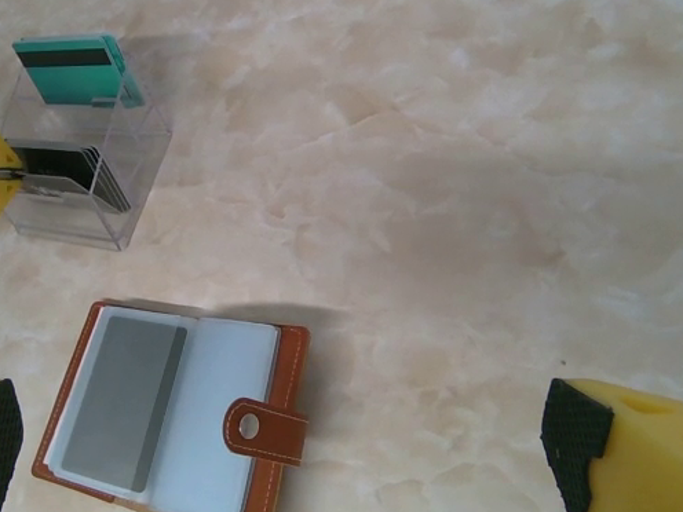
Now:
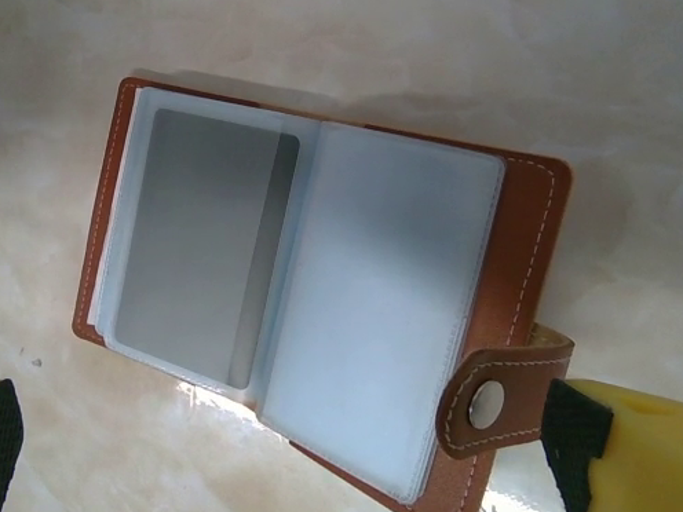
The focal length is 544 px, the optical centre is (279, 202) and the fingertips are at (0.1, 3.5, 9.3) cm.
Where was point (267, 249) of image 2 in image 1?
[164, 396]
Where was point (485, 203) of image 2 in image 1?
[269, 349]
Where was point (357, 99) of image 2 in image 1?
[222, 309]
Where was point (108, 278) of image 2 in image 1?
[63, 428]
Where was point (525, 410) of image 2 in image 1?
[280, 443]
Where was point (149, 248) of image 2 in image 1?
[93, 403]
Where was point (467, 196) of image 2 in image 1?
[262, 347]
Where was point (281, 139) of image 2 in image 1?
[177, 330]
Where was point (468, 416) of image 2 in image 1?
[238, 429]
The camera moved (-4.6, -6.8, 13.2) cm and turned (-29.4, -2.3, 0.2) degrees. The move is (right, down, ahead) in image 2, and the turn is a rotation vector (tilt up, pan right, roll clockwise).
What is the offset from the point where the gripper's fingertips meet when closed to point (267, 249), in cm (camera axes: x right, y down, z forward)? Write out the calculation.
Same point in image 1: (164, 396)
Lens distortion: small
Without the rotation = (164, 396) rotated by (29.4, 2.3, -0.2) degrees = (192, 108)
Parallax in y = 108 − 249 = -141 px
Pixels from centre = 108 − 202 = -94 px
Depth = (focal length × move down − pixels from centre × move ahead) / parallax = (544 × (-6.8) − (-94) × 13.2) / (-141) = (-3699.2 − (-1240.8)) / (-141) = -2458.4 / (-141) = 17.4 cm
Right of the camera = (x − centre x) × depth / focal length = (267 − 279) × 17.4 / 544 = -0.4 cm
Down from the camera = (y − centre y) × depth / focal length = (249 − 202) × 17.4 / 544 = 1.5 cm
From the fingertips = (right, down, depth) − fingertips = (-0.4, 1.5, 17.4) − (0.1, 3.5, 9.3) = (-0.5, -2.0, 8.1) cm
Between the fingers? no
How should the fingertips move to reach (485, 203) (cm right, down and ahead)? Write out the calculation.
Same point in image 1: (269, 349)
Lens distortion: small
Without the rotation = (269, 349) rotated by (29.4, 2.3, -0.2) degrees = (291, 64)
Parallax in x = 291 − 485 = -194 px
Pixels from centre = 291 − 279 = 12 px
Depth = (focal length × move right − pixels from centre × move ahead) / parallax = (544 × (-4.6) − 12 × 13.2) / (-194) = (-2502.4 − 158.4) / (-194) = -2660.8 / (-194) = 13.7 cm
Right of the camera = (x − centre x) × depth / focal length = (485 − 279) × 13.7 / 544 = 5.2 cm
Down from the camera = (y − centre y) × depth / focal length = (203 − 202) × 13.7 / 544 = 0.0 cm
From the fingertips = (right, down, depth) − fingertips = (5.2, 0.0, 13.7) − (0.1, 3.5, 9.3) = (5.1, -3.5, 4.4) cm
Between the fingers? no
